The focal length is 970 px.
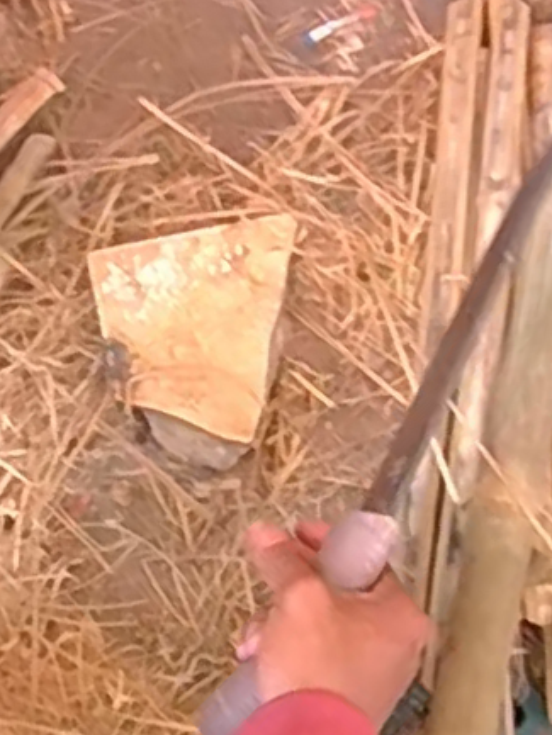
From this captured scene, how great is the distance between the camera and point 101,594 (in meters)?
0.668

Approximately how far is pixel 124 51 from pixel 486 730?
0.551 meters

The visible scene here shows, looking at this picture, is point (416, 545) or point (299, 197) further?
point (299, 197)

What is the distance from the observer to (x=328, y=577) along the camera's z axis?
18.18 inches

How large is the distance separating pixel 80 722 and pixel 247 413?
229 mm

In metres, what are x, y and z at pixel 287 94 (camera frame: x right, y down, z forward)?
(0.009, -0.212, 0.745)

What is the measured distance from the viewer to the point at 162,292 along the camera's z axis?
0.692 m

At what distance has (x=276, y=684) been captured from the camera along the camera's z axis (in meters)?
0.419

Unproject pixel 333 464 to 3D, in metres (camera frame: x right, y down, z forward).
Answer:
(0.041, 0.069, 0.700)

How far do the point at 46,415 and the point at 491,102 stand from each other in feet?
1.318

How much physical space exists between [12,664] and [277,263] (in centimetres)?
32.7

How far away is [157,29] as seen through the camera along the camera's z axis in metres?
0.765

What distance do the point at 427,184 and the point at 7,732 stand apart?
0.480 m

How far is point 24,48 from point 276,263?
278 mm

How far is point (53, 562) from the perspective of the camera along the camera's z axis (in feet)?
2.187

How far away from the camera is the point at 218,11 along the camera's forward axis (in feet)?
2.528

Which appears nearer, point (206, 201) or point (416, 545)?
point (416, 545)

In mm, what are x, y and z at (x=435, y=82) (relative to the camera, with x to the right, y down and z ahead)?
(125, -225, 766)

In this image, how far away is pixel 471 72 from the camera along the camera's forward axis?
2.467 ft

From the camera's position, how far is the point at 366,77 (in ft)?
2.537
